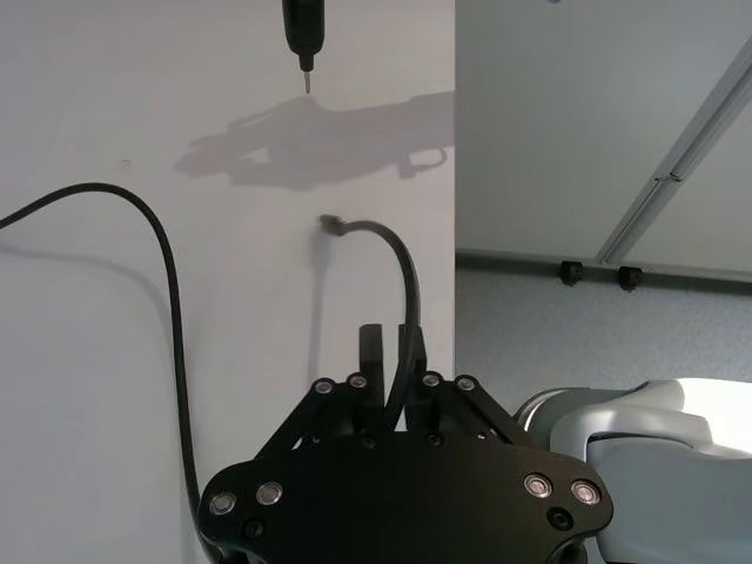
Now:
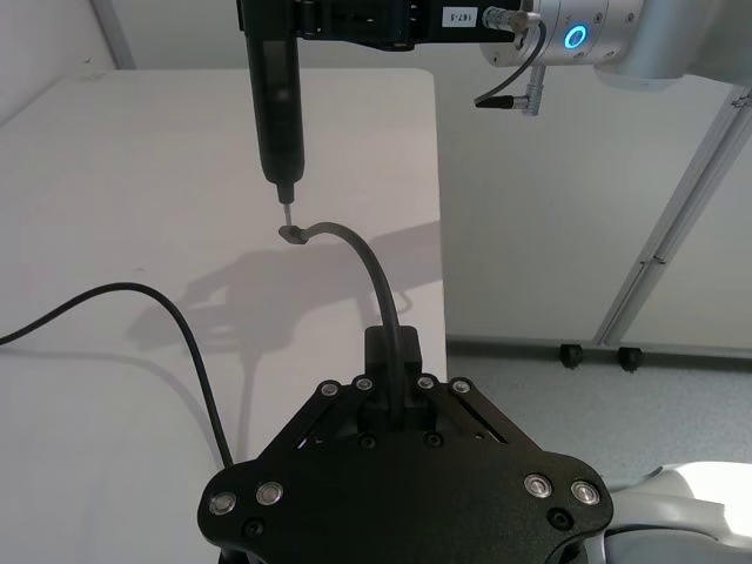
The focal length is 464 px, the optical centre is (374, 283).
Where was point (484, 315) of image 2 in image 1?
[487, 228]
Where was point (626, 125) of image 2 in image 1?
[665, 20]
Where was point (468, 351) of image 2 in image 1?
[468, 265]
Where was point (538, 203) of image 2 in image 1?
[555, 110]
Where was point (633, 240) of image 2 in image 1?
[652, 154]
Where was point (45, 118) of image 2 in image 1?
out of view
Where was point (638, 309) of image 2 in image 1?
[645, 228]
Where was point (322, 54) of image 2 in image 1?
out of view
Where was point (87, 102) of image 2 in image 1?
out of view
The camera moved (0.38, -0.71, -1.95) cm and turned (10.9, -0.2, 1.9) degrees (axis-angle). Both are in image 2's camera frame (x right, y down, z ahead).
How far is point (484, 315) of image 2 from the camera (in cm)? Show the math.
Match in image 1: (487, 228)
Lens distortion: small
Without the rotation = (487, 228) rotated by (-10.9, 0.2, -1.9) degrees = (488, 313)
Disparity in x = 488 - 484 = 4 px, too small to triangulate
Depth by eye: about 114.2 cm
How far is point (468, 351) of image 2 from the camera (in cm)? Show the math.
Match in image 1: (468, 265)
Lens distortion: small
Without the rotation = (468, 265) rotated by (-10.9, 0.2, -1.9) degrees = (471, 351)
Disparity in x = 471 - 468 = 3 px, too small to triangulate
Depth by eye: about 124.6 cm
